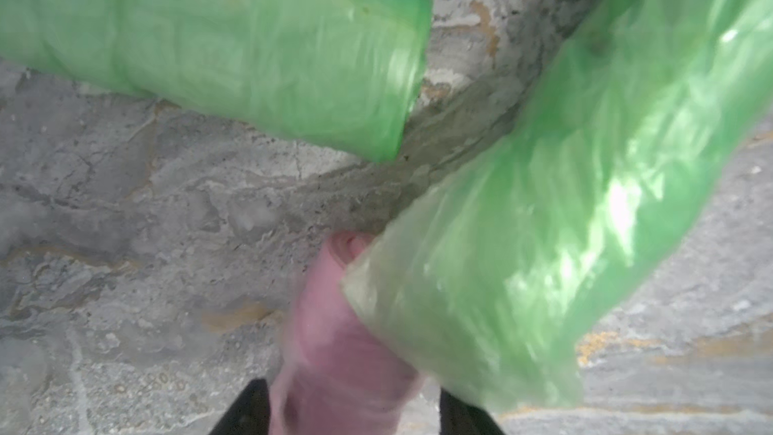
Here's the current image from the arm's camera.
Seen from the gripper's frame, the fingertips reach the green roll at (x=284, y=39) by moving 1.4 cm left, 8.5 cm up and 1.0 cm forward.
